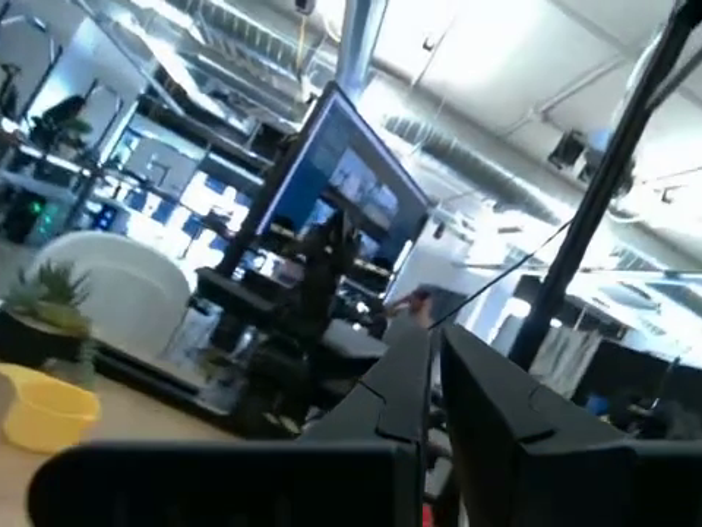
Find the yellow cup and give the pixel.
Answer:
[48, 406]

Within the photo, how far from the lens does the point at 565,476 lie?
4.5 cm

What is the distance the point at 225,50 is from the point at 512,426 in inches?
236.74

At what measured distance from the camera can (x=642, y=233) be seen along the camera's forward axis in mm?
4796

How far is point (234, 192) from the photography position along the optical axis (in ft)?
17.346

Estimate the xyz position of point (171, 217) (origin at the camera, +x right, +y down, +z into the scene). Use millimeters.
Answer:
(-1903, -490, 5240)

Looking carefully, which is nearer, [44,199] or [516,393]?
[516,393]

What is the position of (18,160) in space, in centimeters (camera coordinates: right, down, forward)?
(-316.9, -98.4, 478.9)

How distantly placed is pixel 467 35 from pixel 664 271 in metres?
3.224

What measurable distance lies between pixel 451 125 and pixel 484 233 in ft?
4.394

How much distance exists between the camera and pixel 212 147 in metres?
5.455

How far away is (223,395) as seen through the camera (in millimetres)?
832

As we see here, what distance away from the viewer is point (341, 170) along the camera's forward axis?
4.256ft

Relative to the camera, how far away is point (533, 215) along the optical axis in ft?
15.978

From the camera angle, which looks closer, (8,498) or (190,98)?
(8,498)

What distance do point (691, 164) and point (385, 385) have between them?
4.744m

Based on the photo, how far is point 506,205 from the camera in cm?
493.8

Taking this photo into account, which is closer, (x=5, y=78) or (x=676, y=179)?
(x=676, y=179)
